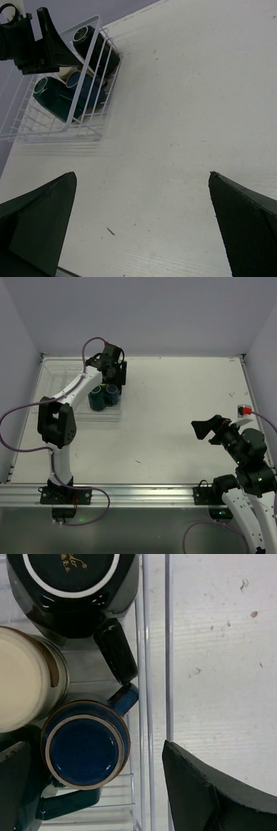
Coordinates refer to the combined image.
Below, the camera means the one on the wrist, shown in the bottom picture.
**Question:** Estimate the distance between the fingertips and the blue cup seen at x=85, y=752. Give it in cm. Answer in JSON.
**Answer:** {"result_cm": 3.3}

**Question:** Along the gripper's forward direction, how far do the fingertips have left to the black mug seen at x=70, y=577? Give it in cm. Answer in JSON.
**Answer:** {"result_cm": 5.8}

